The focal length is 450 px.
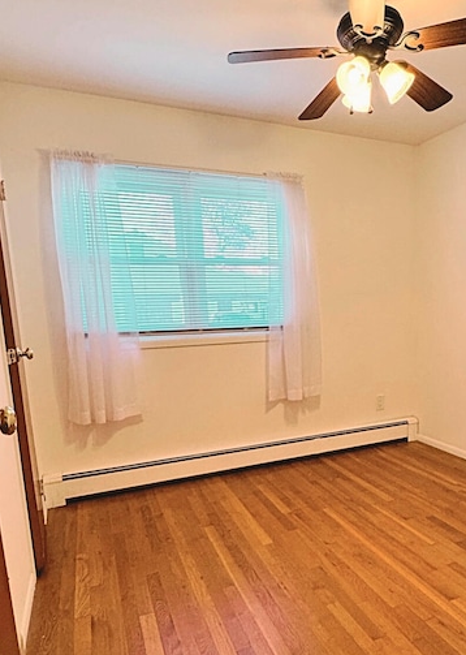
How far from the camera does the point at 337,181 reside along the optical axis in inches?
142

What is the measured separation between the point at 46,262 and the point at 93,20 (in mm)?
1298

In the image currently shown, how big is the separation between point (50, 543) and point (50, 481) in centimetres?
51

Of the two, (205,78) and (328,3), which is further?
(205,78)

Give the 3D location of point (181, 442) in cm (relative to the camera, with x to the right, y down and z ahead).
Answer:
(-35, 84, 323)

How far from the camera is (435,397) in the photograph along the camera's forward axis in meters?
3.56

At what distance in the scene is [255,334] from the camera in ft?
11.1

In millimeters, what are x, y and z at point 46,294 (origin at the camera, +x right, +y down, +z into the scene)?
(-1116, -162, 3025)

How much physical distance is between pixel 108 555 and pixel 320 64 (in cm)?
278

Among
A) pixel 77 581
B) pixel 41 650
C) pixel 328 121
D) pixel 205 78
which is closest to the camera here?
pixel 41 650

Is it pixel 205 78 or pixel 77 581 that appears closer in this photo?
pixel 77 581

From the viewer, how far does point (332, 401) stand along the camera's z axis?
11.8 ft

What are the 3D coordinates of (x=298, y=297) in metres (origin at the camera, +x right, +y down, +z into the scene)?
(0.51, -0.19, 3.40)

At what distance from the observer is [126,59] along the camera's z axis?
2660 millimetres

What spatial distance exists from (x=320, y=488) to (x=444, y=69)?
2.57 m

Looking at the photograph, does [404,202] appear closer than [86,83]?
No

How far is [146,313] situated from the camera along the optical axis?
10.3 feet

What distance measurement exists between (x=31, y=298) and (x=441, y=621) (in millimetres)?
2784

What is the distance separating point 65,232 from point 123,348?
75 cm

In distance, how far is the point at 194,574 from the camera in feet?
6.58

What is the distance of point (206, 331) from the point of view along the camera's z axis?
10.8 ft

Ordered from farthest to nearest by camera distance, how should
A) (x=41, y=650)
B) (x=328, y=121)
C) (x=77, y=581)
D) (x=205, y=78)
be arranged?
(x=328, y=121) > (x=205, y=78) > (x=77, y=581) > (x=41, y=650)

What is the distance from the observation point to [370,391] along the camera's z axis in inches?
146
